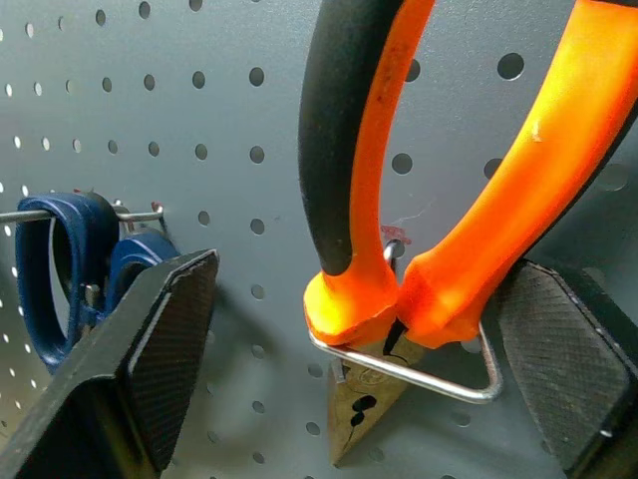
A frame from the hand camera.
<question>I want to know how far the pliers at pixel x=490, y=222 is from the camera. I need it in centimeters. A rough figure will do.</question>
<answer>8 centimeters</answer>
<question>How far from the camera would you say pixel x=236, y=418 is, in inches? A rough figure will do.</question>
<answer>6 inches</answer>
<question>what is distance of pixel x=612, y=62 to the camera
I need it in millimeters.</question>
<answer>63 millimeters</answer>
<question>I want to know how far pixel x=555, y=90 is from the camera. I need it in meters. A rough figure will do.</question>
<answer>0.07 meters</answer>
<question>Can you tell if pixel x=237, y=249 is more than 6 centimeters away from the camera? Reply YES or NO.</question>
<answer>YES</answer>
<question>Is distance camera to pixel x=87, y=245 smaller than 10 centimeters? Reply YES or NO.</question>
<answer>NO</answer>
